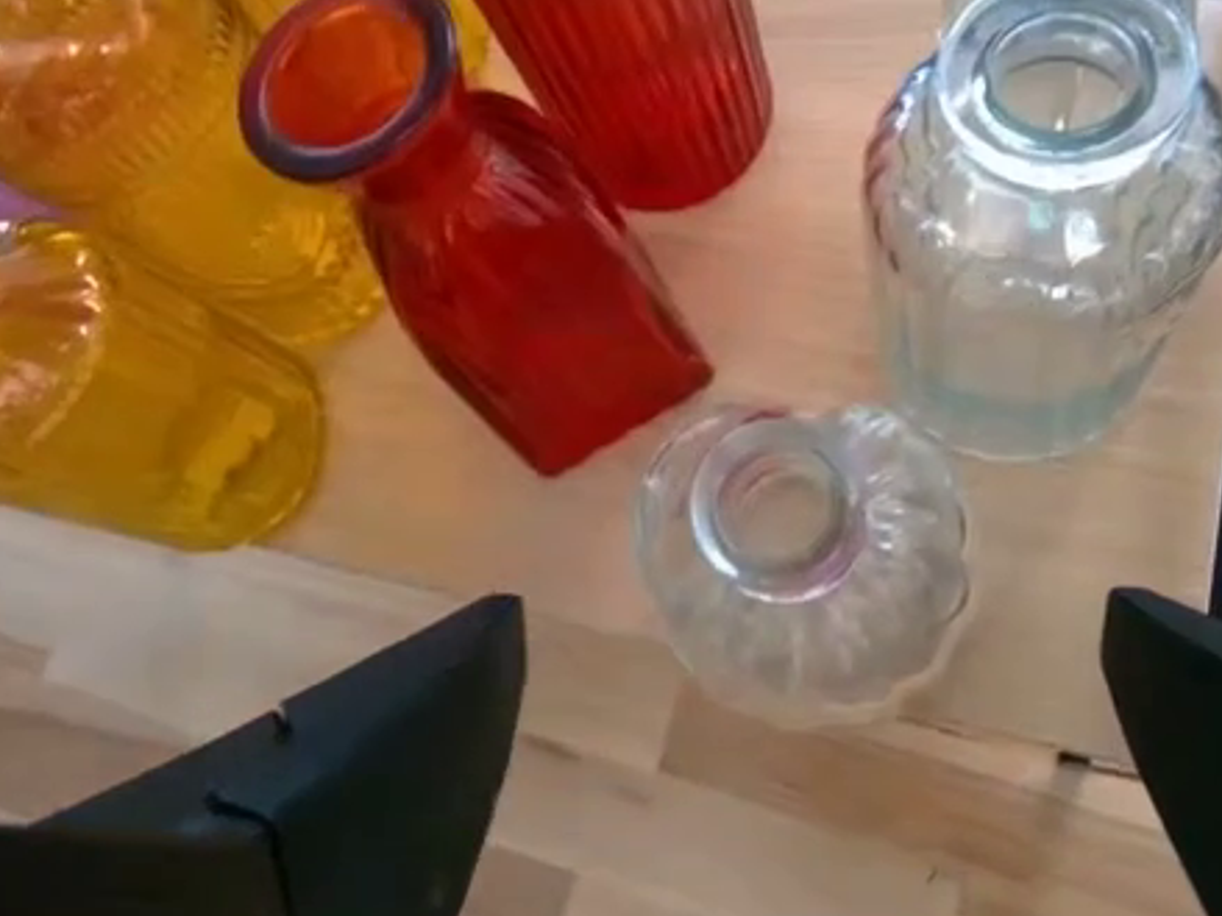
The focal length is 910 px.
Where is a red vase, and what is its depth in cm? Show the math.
Position in the image: (524, 288)
Opposite edges: (387, 289), (560, 144)
Span in pixels = √((560 - 387)² + (289 - 144)²) = 226 px
Actual span ≈ 4.3 cm
Depth = focal length · actual span / span in pixels = 910 · 4.3 / 226 = 17.3 cm
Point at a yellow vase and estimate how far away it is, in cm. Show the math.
Position in the image: (54, 388)
Opposite edges: (34, 507), (100, 245)
Span in pixels = √((100 - 34)² + (507 - 245)²) = 270 px
Actual span ≈ 5.7 cm
Depth = focal length · actual span / span in pixels = 910 · 5.7 / 270 = 19.2 cm
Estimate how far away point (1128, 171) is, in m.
0.125
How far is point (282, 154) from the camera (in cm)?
13.6
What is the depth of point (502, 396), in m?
0.193
